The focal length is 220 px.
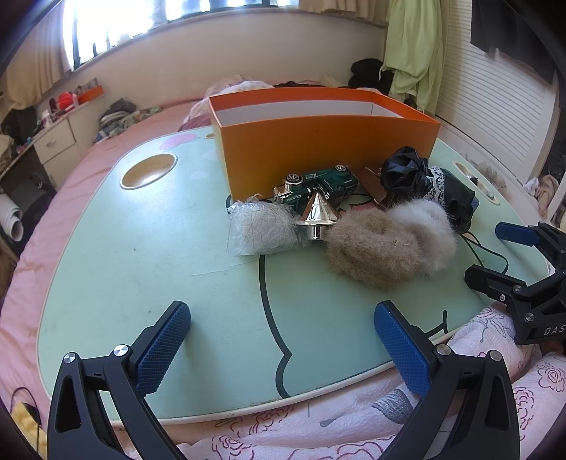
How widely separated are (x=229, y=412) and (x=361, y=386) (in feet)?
0.216

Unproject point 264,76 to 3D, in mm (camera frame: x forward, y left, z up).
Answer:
(1010, 108, 963)

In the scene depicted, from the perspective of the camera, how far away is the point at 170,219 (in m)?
0.163

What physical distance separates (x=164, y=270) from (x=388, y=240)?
0.139 meters

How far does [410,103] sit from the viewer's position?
0.768 m

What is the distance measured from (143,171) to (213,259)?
19.6 centimetres

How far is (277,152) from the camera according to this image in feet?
0.477

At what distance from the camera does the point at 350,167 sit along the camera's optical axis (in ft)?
0.587

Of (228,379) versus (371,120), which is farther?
(371,120)

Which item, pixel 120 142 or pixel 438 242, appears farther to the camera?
pixel 120 142

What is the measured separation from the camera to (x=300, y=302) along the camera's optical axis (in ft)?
0.390

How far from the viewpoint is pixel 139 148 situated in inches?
10.76

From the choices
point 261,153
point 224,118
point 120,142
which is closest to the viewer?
point 261,153

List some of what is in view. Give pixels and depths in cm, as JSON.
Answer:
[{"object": "open orange box", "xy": [318, 142], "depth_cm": 14.9}, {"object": "green toy car", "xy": [318, 184], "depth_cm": 15.2}, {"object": "silver cone", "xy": [316, 212], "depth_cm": 13.4}, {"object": "crumpled black bag", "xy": [406, 170], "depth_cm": 12.8}, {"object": "mint-green lap table", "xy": [141, 265], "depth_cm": 13.2}]

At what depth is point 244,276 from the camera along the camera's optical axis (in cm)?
12.9

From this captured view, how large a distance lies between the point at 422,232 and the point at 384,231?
0.081 ft

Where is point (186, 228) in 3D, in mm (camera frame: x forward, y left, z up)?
(156, 73, 10)

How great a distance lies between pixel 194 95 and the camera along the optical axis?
39.81 inches
